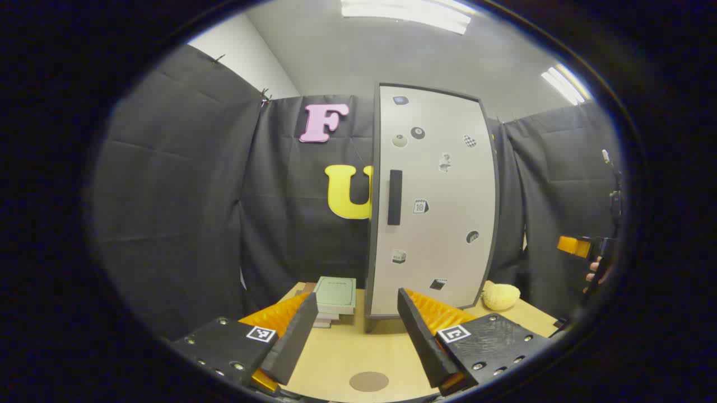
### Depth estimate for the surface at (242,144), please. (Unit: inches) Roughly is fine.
35 in

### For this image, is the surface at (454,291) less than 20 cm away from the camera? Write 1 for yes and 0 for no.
0

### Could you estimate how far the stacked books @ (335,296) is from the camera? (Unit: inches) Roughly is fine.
24 in

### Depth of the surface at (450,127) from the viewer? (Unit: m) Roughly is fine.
0.44 m

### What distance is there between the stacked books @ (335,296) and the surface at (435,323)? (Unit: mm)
624 mm

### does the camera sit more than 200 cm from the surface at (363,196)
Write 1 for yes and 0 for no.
0

